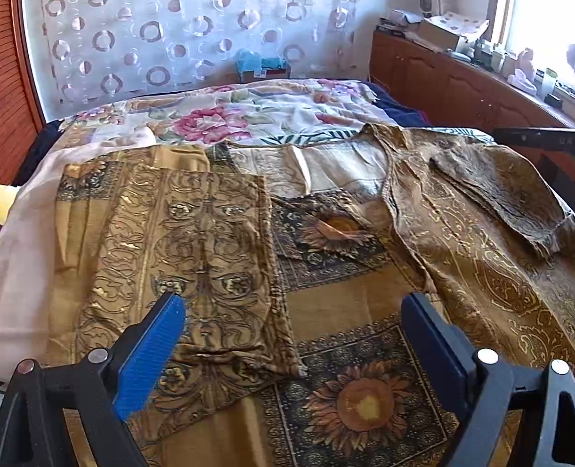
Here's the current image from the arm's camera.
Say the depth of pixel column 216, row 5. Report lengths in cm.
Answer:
132.9
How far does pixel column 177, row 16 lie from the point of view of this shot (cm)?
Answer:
130.0
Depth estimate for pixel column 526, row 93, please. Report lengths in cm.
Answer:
93.5
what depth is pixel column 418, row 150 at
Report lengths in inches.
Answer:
12.8
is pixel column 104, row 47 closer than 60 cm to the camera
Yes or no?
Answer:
No.
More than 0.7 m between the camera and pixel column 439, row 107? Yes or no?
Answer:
Yes.
